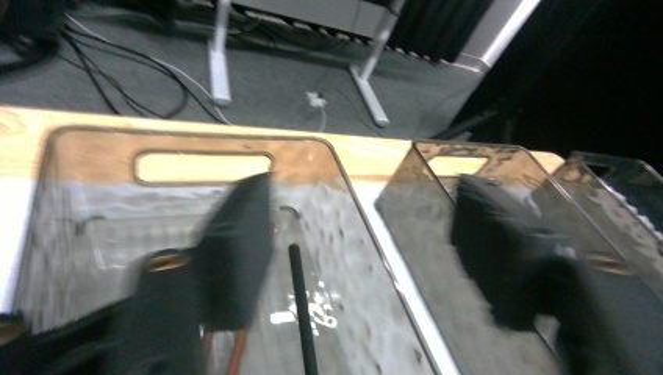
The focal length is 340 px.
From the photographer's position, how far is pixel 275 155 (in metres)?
0.228

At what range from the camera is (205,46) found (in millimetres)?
1561

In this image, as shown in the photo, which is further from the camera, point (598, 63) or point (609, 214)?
point (598, 63)

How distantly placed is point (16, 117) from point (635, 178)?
2.231 feet

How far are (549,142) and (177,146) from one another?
56.42 inches

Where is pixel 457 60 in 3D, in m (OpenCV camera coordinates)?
(0.947, -0.966, 2.549)

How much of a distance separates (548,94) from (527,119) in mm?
117

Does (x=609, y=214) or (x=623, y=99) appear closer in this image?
(x=609, y=214)

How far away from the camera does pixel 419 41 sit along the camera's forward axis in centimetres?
225.4

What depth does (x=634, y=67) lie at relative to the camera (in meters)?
1.038

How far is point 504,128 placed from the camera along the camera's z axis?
1.459 meters

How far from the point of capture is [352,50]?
6.827 ft

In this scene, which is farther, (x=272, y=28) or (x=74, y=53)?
(x=272, y=28)

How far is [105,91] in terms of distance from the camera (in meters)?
1.166

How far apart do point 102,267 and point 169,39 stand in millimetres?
1583

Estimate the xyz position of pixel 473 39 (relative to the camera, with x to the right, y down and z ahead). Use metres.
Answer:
(1.038, -1.091, 2.481)

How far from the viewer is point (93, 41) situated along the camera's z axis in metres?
1.306

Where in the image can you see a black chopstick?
[302,313]
